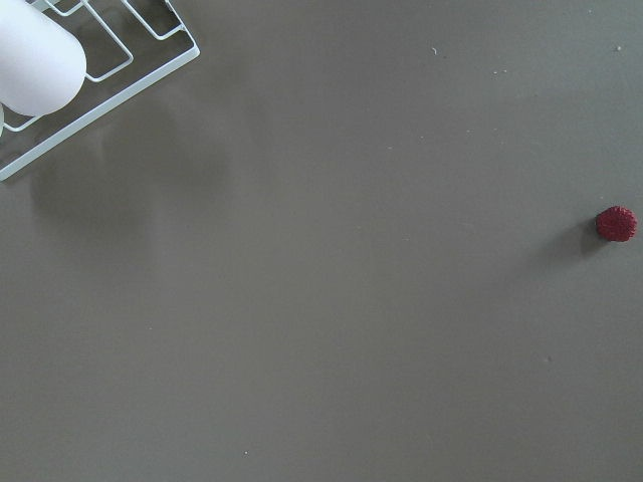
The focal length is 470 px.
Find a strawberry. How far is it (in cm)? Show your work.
Position in the image: (616, 224)
Opposite edges: (614, 206), (614, 241)
Size in pixels = 241 − 206 = 35 px
Physical size ≈ 3.1 cm
Distance = focal length × physical size / size in pixels = 470 × 3.1 / 35 = 41.6 cm
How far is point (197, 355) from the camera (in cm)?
41.6
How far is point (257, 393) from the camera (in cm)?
41.1
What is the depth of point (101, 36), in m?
0.451
